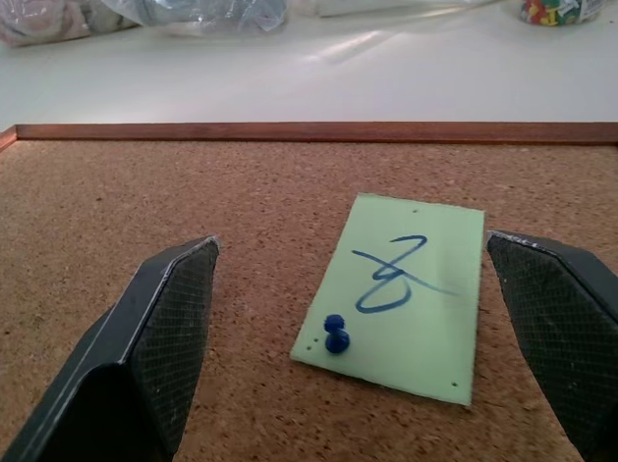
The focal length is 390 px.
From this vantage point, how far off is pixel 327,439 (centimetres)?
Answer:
10.5
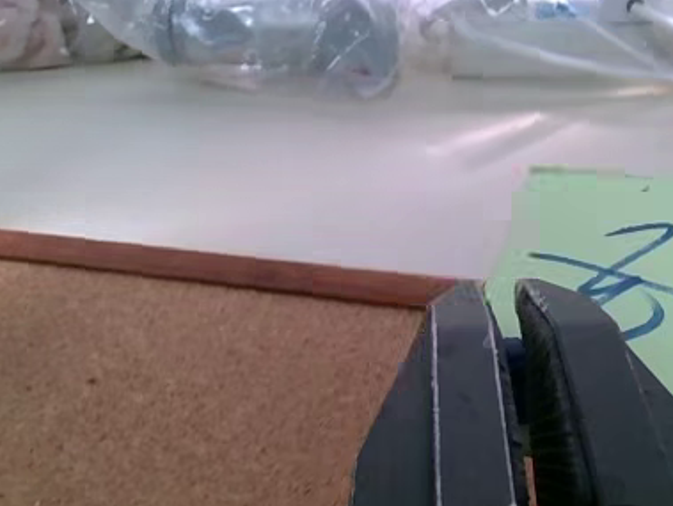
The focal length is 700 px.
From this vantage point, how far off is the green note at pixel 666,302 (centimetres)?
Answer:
13.0
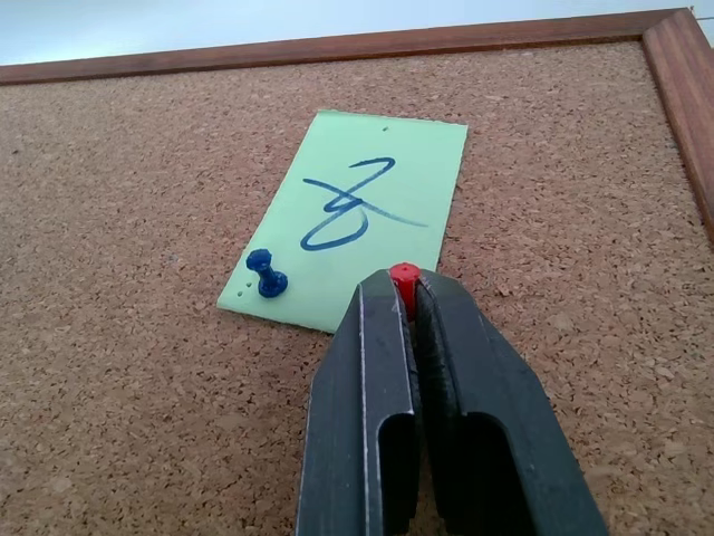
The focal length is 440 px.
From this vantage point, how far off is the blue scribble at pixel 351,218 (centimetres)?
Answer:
12.8
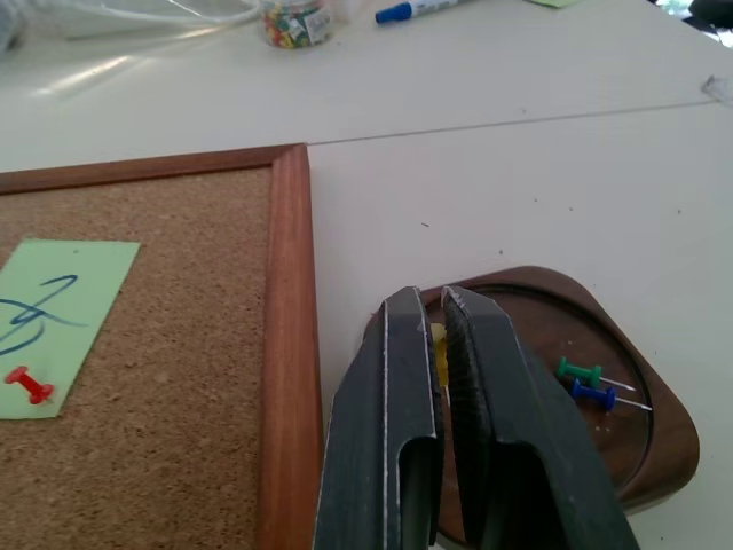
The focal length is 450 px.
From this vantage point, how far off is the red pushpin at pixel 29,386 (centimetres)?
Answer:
15.3
